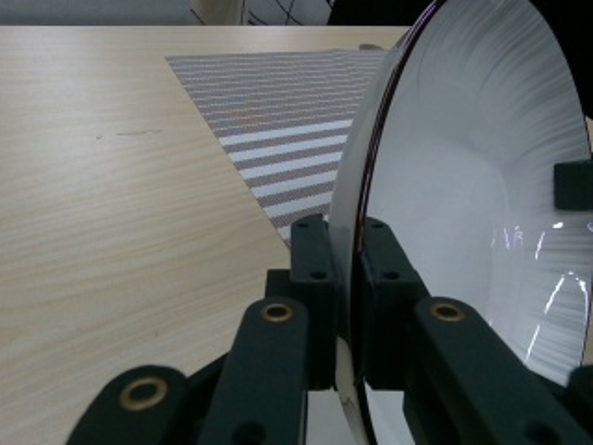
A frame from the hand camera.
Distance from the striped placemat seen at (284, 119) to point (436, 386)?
36.9 cm
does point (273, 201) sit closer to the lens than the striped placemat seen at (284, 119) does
Yep
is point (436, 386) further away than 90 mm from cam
Nope
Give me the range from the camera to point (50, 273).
23.8 cm
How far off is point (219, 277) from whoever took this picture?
26.2 cm
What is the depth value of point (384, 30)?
64.8 cm
